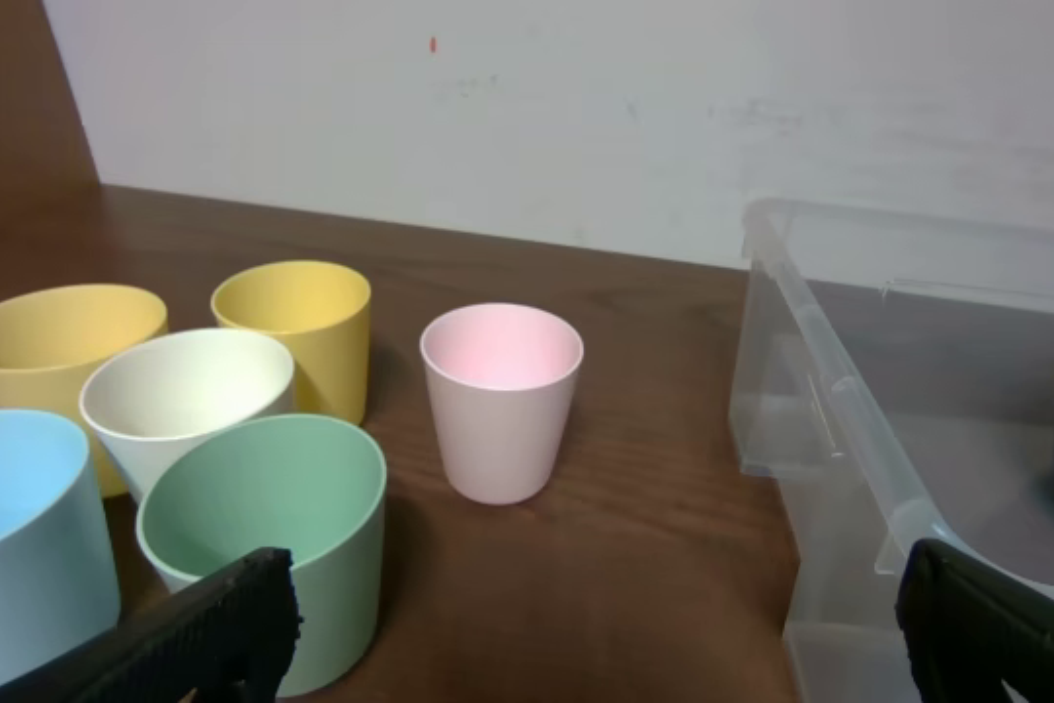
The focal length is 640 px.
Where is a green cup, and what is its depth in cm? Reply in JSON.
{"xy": [280, 485], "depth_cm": 25.4}
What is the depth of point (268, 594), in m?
0.088
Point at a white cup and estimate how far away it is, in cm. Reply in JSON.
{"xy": [202, 379], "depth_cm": 29.1}
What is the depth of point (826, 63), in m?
0.511
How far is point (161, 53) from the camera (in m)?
0.578
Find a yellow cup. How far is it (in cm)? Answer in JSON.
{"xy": [45, 334], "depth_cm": 30.5}
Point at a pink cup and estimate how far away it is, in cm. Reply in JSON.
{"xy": [500, 350], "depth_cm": 34.2}
